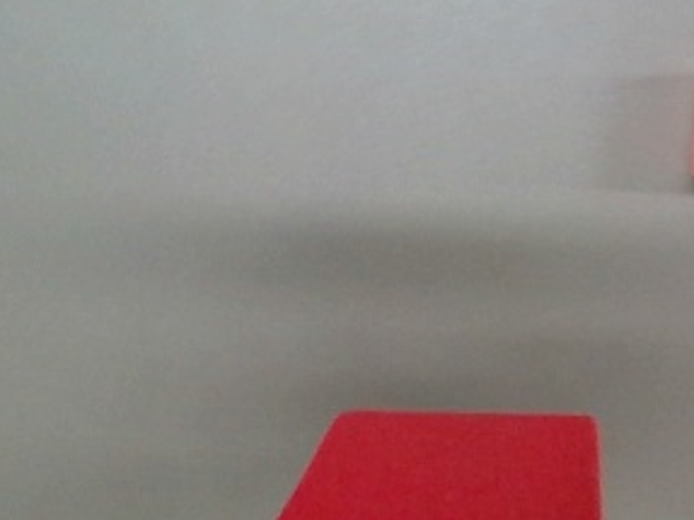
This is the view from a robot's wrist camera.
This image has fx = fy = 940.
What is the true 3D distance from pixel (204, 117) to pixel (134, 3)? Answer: approx. 5.6 centimetres
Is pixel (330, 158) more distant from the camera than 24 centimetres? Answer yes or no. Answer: yes
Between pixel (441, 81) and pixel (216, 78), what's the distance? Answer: approx. 9.8 centimetres
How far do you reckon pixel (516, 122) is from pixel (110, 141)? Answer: approx. 17.9 centimetres
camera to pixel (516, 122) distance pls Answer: approx. 41.4 centimetres
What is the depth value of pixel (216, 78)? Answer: approx. 42.1 centimetres
